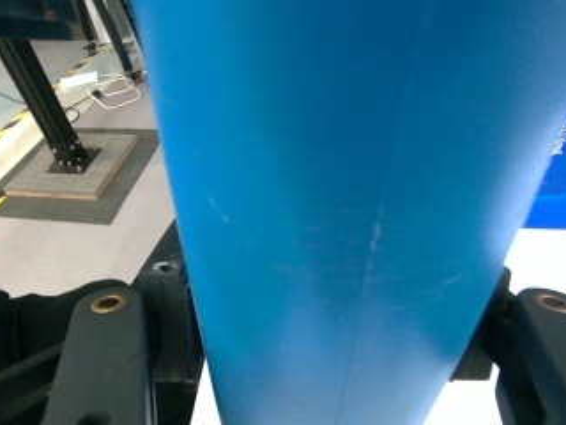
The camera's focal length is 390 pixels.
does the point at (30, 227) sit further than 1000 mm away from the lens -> Yes.
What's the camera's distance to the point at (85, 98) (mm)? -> 2126 mm.
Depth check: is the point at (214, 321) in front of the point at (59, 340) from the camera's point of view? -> Yes.
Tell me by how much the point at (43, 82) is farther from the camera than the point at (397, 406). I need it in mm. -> 1298 mm.
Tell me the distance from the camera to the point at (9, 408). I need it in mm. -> 60 mm.
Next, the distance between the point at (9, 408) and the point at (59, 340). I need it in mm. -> 405 mm.
